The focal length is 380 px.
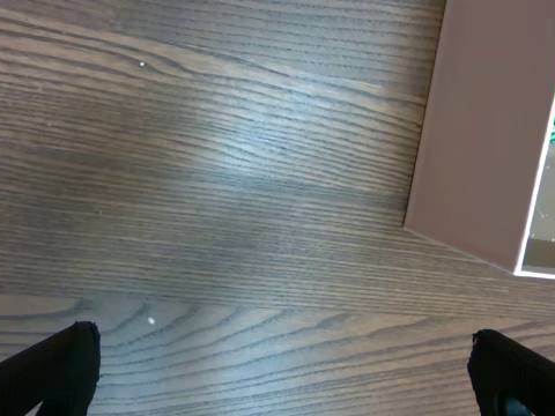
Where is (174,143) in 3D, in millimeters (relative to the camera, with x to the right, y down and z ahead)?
(-63, -39, 232)

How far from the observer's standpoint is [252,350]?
0.873ft

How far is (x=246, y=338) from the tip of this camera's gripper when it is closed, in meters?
0.18

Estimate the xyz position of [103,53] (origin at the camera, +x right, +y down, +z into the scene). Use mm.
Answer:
(-99, -88, 216)

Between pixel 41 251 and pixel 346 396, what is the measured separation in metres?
0.24

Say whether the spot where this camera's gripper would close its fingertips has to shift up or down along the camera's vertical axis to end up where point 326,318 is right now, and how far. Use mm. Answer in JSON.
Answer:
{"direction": "down", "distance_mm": 47}

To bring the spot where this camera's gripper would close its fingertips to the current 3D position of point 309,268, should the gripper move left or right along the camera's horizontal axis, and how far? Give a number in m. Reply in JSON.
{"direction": "right", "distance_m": 0.021}

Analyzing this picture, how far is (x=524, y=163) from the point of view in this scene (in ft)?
0.58

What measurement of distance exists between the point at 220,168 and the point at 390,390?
0.725 ft

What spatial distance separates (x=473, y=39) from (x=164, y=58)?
186 millimetres

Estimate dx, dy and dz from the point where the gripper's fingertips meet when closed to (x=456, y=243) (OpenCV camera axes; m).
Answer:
(0.104, -0.013, 0.124)

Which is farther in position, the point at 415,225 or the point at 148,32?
the point at 415,225

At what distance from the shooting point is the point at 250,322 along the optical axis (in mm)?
262

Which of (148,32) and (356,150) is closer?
(148,32)

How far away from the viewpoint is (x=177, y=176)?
236mm

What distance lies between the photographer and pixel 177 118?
23.0cm

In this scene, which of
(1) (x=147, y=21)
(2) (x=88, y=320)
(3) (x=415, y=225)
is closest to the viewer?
(1) (x=147, y=21)

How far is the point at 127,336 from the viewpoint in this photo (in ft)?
0.81

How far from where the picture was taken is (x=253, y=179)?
9.69 inches

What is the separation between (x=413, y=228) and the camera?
0.26 meters

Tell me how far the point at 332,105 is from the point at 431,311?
0.18 metres

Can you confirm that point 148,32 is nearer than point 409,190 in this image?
Yes

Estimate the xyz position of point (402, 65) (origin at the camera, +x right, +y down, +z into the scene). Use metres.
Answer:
(0.086, -0.098, 0.255)

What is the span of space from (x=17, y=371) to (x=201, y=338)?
0.646 feet

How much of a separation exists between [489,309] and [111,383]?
293 millimetres

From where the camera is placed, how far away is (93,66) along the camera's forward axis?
0.709 feet

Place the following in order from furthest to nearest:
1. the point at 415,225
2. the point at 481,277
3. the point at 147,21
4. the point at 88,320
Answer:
1. the point at 481,277
2. the point at 415,225
3. the point at 88,320
4. the point at 147,21
